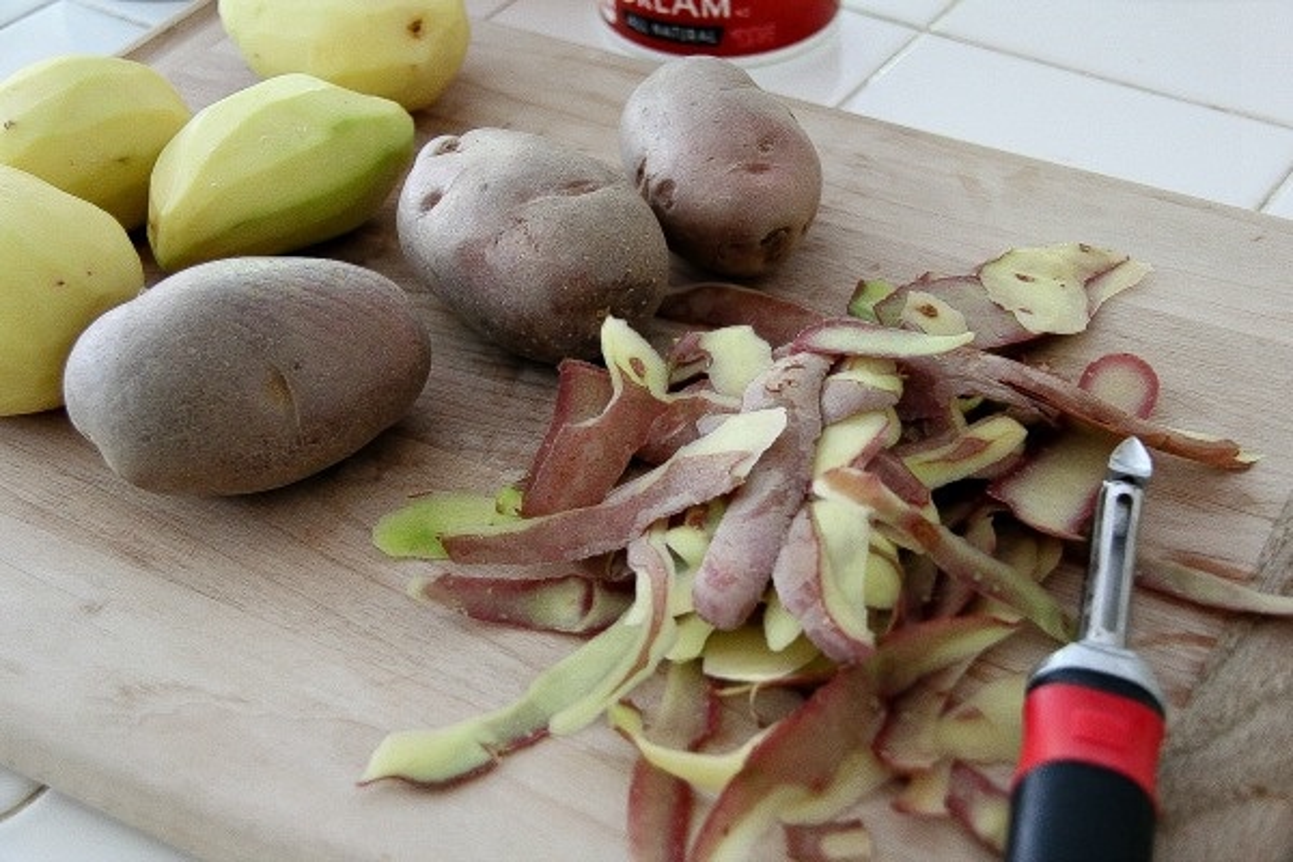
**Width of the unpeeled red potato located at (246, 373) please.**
Roughly 5.7 cm

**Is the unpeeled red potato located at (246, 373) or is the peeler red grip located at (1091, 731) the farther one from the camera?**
The unpeeled red potato

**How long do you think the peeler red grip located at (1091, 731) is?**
Roughly 2.9 cm

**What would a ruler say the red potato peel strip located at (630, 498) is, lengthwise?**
Roughly 8.7 cm

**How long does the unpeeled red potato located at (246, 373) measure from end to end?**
Roughly 9.1 cm

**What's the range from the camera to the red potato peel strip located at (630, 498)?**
Roughly 65.3 cm

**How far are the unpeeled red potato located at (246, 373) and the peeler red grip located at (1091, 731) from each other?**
Roughly 23.1 cm

